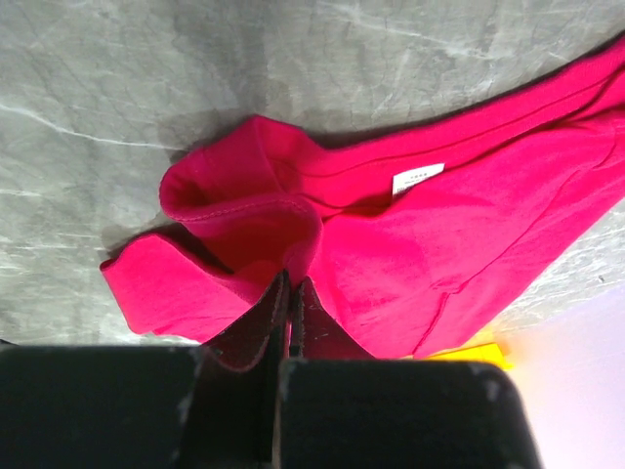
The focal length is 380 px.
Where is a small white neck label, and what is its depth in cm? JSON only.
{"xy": [408, 178], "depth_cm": 17.9}
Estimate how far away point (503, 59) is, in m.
0.13
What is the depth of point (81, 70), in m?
0.11
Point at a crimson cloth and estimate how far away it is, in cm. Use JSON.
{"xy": [413, 269], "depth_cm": 26.8}
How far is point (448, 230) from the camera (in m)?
0.23
